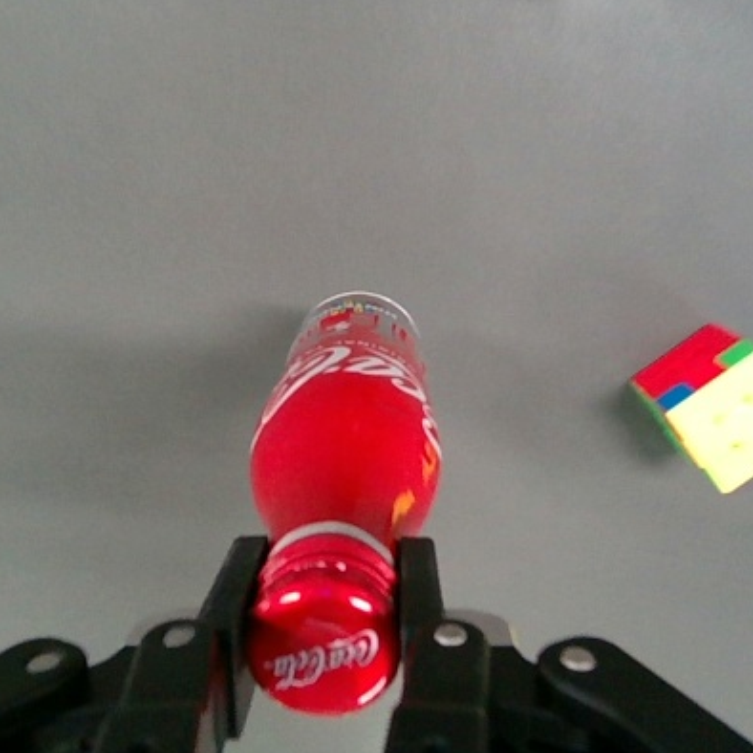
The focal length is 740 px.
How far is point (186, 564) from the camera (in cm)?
44.0
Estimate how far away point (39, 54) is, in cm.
36.9
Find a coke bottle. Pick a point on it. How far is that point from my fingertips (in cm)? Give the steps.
Where the fingertips would meet: pixel (323, 578), depth: about 15.5 cm
Coke bottle: pixel (346, 453), depth: about 17.5 cm
Ahead = object depth - fingertip depth = 17.5 - 15.5 = 2.0 cm
Right of the fingertips: about 0.4 cm
Down from the fingertips: about -2.3 cm
Straight-line distance = sqrt(ahead^2 + right^2 + down^2) = sqrt(2.0^2 + 0.4^2 + (-2.3)^2) = 3.1 cm
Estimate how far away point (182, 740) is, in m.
0.089
